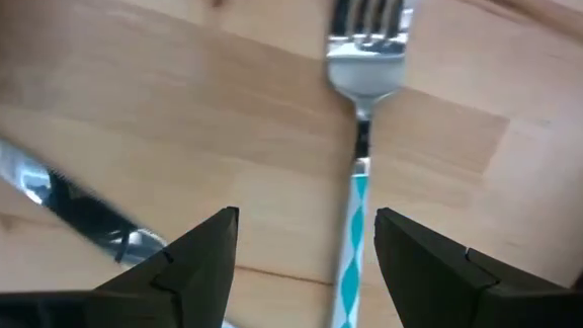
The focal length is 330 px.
Where does the fork located at <375, 10> sit, left or right, with respect to the gripper?
A: left
B: right
Answer: B
How far past the fingertips, in the pointing direction, is the fork located at <375, 10>?
A: 2.2 in
B: 1.2 in
C: 4.0 in
D: 7.1 in
Answer: B
Work out whether, in its camera frame, the gripper shifts up or down to point straight at the fork located at <375, 10>.
A: down
B: up
Answer: B
